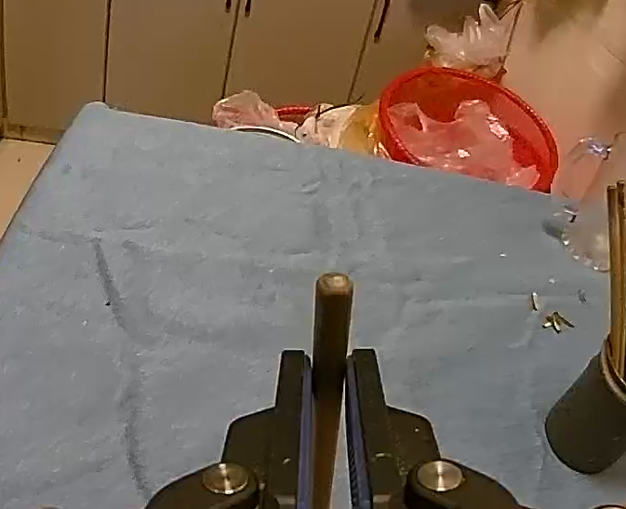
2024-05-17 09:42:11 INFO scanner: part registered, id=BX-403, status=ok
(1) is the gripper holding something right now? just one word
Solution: yes
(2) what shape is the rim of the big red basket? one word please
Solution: round
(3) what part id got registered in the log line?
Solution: the registered part id is BX-403.
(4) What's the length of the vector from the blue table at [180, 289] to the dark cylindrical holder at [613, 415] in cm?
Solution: around 34.8 centimeters
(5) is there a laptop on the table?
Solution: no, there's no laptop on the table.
